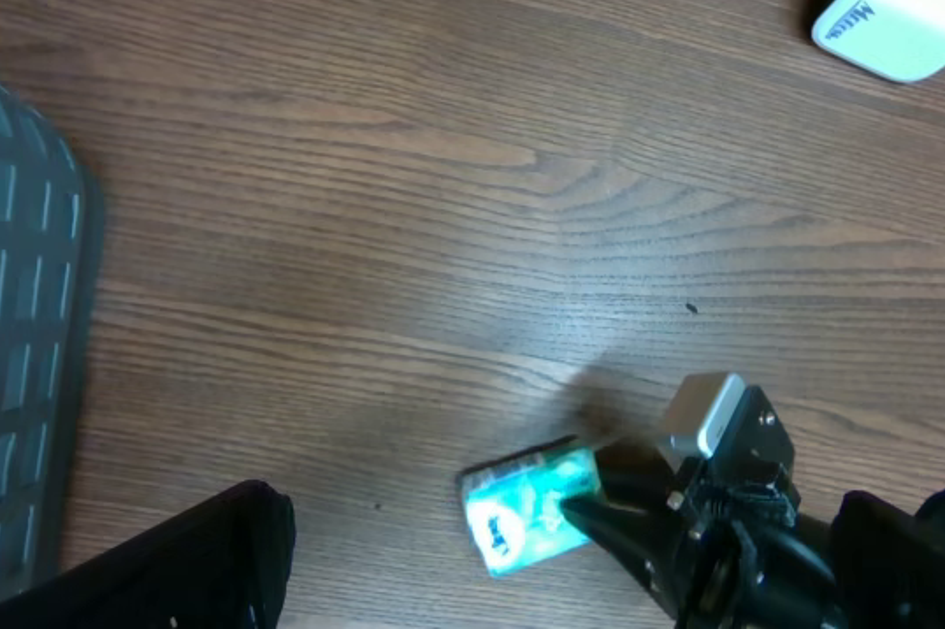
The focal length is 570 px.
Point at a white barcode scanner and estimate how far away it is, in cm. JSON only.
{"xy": [898, 34], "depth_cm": 34.3}
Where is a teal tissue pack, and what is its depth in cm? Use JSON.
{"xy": [512, 491], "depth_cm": 30.7}
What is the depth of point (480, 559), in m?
0.33
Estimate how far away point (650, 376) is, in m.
0.35
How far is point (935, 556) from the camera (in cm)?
7.1
